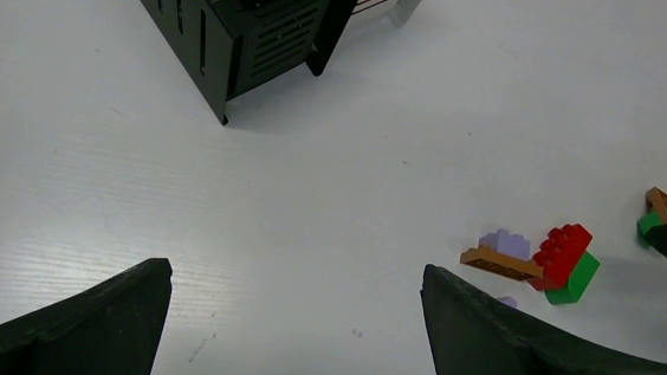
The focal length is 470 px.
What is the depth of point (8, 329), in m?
0.09
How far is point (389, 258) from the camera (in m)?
0.41
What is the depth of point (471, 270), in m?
0.42
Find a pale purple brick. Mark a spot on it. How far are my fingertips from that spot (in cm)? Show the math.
Where the fingertips would meet: at (293, 272), depth: about 14.9 cm
Pale purple brick: at (513, 245), depth: about 40.2 cm
Ahead = object depth - fingertip depth = 40.2 - 14.9 = 25.3 cm
Right of the fingertips: about 18.1 cm
Down from the fingertips: about 0.5 cm
Straight-line distance = sqrt(ahead^2 + right^2 + down^2) = sqrt(25.3^2 + 18.1^2 + 0.5^2) = 31.1 cm
